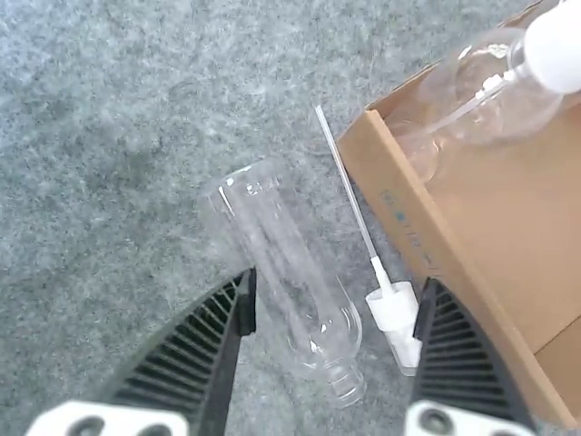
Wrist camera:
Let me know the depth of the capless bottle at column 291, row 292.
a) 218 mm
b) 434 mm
a
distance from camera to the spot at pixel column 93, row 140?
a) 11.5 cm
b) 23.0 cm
b
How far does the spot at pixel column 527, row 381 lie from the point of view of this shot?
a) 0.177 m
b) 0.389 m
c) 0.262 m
a
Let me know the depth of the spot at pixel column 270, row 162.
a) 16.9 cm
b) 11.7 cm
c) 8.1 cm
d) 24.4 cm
d
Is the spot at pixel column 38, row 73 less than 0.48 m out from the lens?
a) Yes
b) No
a
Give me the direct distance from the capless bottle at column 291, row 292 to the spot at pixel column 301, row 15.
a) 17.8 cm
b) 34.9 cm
a
